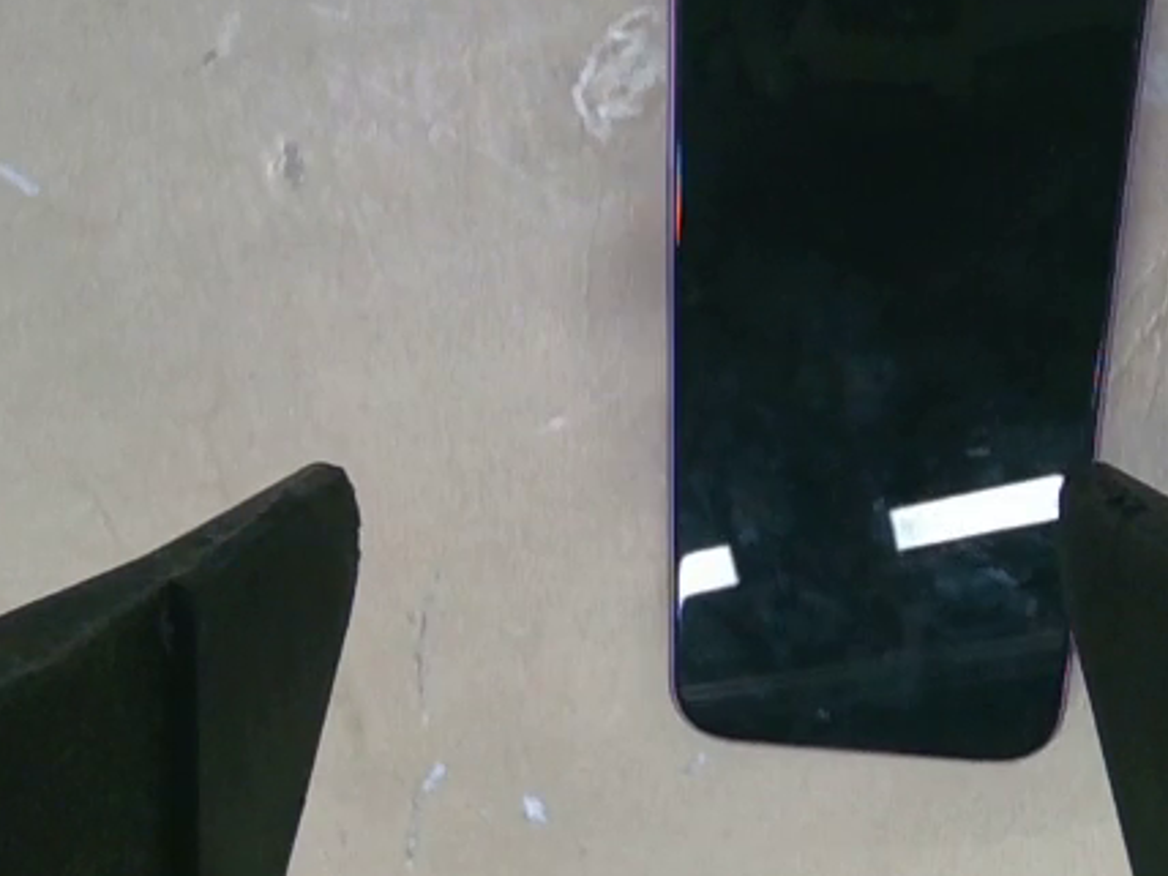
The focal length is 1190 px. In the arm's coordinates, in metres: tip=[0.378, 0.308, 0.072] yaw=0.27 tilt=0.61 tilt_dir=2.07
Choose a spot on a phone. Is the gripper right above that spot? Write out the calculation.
Phone: at (896, 323)
Going straight down, the gripper lands at: (759, 369)
Error right in the image ≈ 0.022 m
Error up in the image ≈ 0.008 m
Image right, in the arm's axes = (cos(yaw), sin(yaw)) = (cos(0.27), sin(0.27)) = (0.964, 0.267)
Image up, in the arm's axes = (-sin(yaw), cos(yaw)) = (-0.267, 0.964)
Move = error right · image right + error up · image up = 0.022 · (0.964, 0.267) + 0.008 · (-0.267, 0.964) = (0.019, 0.014) m
Target = tip + move = (0.378, 0.308) + (0.019, 0.014) = (0.397, 0.322) m
Distance to move = √(0.019² + 0.014²) = 0.024 m
Lined up (within 0.02 m)? 0.024 ≥ 0.02, so no
